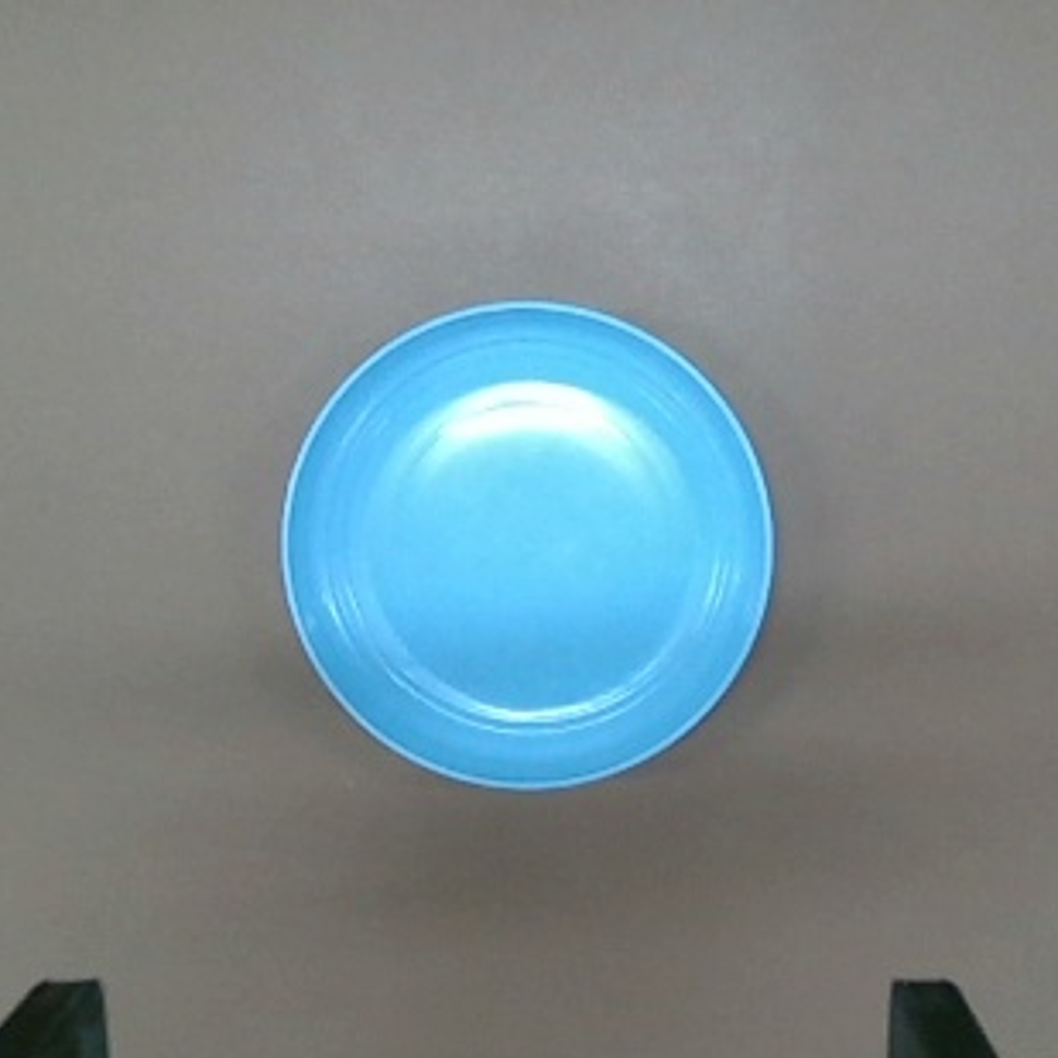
teleop here, will the blue plate fit between the pads at 90 mm open? Return JSON.
Answer:
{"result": false}
